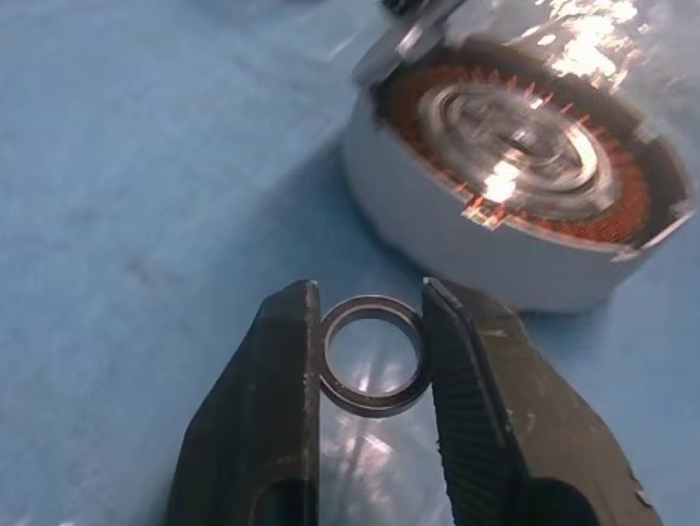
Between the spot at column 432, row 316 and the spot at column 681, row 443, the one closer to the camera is the spot at column 432, row 316.
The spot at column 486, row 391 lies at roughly 2.8 inches from the camera.
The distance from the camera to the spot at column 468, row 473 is 3.0 inches.
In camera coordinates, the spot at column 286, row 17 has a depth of 9.1 inches.
